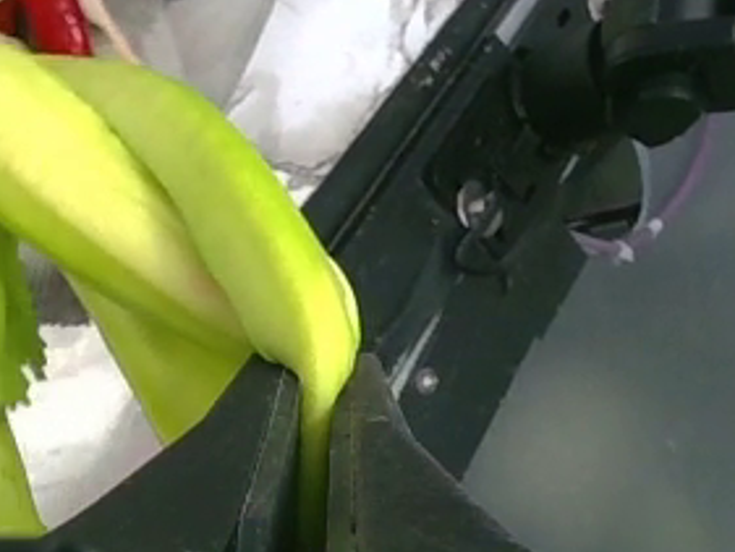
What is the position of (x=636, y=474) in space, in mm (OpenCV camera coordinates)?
(155, 114, 595)

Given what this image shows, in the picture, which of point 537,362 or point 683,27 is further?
point 537,362

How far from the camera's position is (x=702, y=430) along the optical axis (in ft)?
2.10

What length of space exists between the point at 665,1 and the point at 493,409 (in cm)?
21.9

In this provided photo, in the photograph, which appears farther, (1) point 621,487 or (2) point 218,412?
(1) point 621,487

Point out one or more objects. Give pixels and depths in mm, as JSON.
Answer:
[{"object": "pale green stalk", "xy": [142, 194], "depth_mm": 137}]

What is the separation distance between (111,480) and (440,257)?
20.5cm

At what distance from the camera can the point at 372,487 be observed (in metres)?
0.09

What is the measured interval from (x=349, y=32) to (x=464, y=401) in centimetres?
19.6

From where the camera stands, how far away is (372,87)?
519 mm

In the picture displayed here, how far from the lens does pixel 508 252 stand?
21.77 inches

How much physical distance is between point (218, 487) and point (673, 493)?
56.9 cm

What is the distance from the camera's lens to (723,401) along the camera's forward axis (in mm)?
656

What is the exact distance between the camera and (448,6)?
1.840ft

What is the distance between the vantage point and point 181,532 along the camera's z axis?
0.265 feet

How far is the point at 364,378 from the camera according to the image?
0.13 metres

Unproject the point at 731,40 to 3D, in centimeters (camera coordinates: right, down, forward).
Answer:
(15.8, -10.3, 44.3)

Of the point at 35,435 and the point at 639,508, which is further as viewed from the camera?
the point at 639,508
